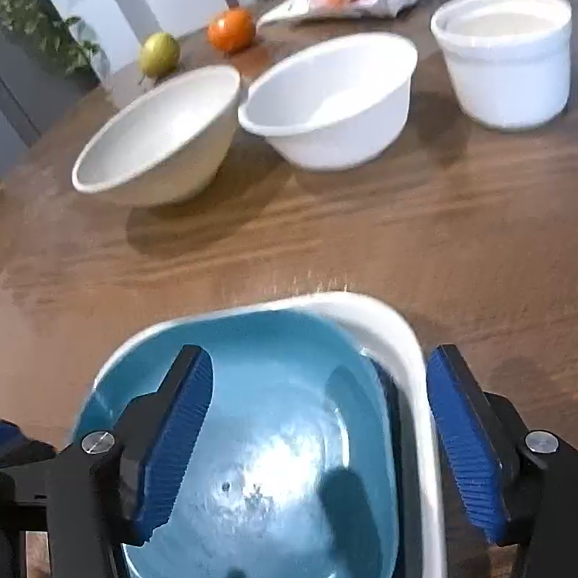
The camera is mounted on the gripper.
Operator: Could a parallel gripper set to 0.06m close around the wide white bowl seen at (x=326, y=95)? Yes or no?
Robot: No.
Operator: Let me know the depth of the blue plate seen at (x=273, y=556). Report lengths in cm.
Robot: Approx. 12.7cm.
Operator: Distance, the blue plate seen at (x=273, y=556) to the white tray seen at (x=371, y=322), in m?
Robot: Approx. 0.091m.
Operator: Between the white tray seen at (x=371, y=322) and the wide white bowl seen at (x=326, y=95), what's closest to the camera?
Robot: The white tray.
